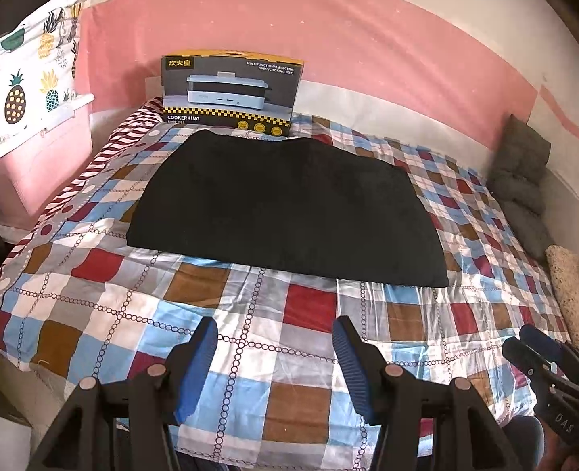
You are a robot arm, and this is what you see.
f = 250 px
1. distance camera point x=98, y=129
0.870m.
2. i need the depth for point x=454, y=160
0.915m.
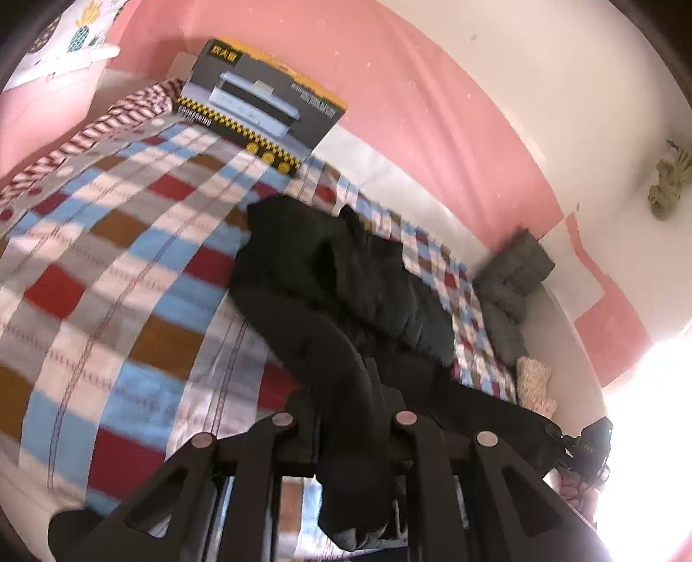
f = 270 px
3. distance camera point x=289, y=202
0.445m.
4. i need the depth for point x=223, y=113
0.519m.
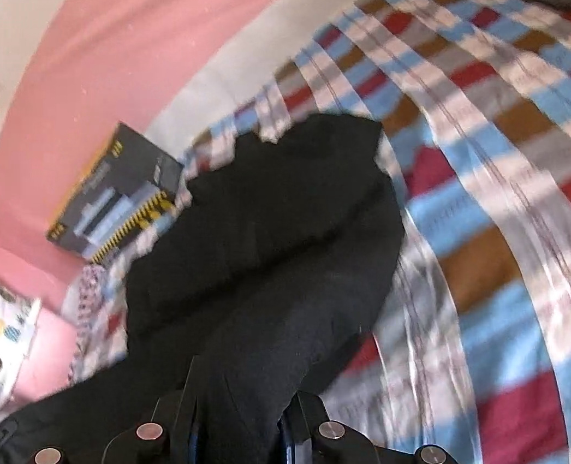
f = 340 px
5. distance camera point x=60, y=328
0.959m.
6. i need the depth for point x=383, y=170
0.383m.
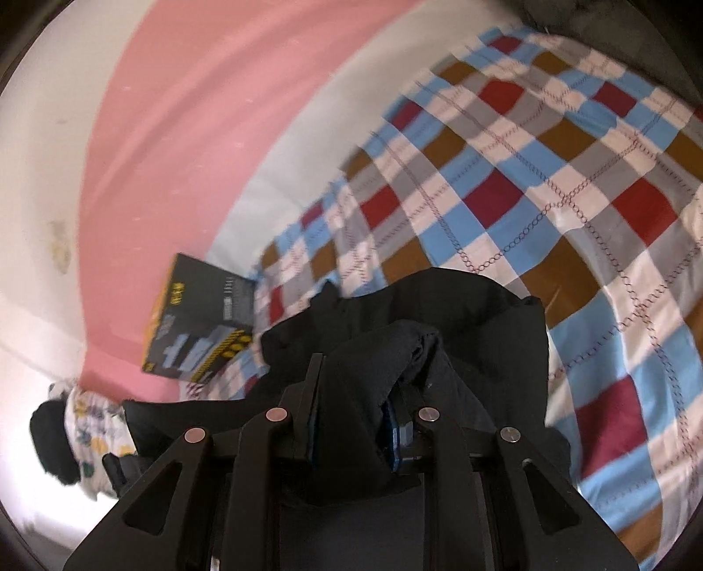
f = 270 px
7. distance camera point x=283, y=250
0.626m.
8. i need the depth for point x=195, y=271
0.583m.
